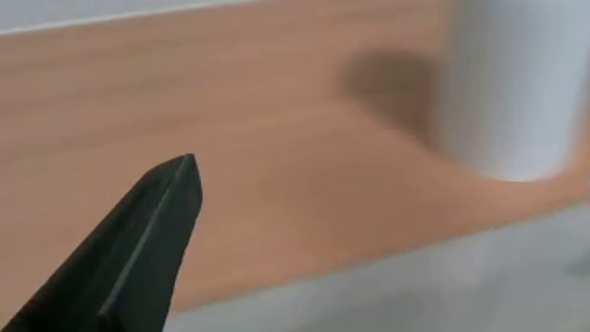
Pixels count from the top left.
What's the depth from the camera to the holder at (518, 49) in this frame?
Looks like 16.9 inches.

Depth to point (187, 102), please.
The camera is 26.2 inches from point (187, 102).

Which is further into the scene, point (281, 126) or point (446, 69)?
I'd go with point (281, 126).

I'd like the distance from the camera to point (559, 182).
It's about 20.0 inches away.

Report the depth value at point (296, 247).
18.4 inches or so.

